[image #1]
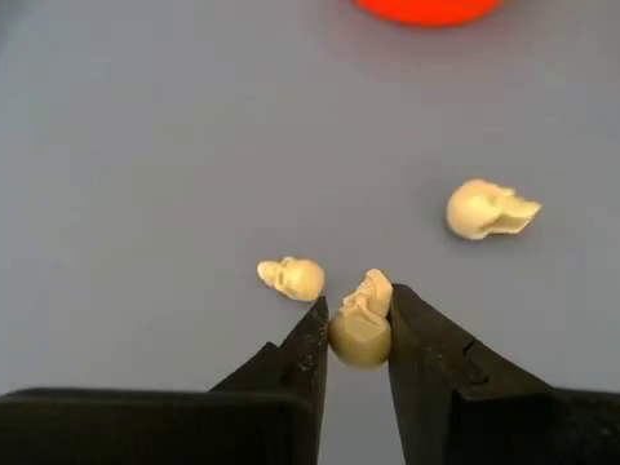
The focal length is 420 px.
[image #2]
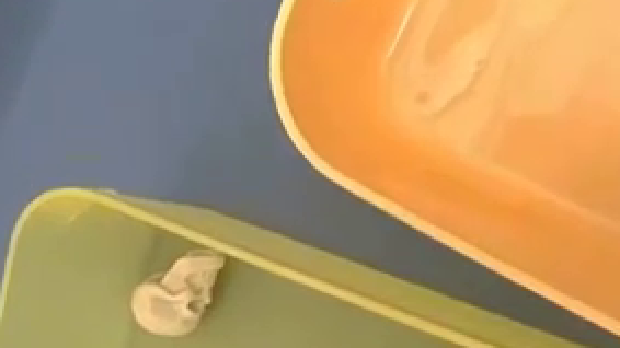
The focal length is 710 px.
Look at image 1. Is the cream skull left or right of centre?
Right.
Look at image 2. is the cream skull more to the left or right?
Left.
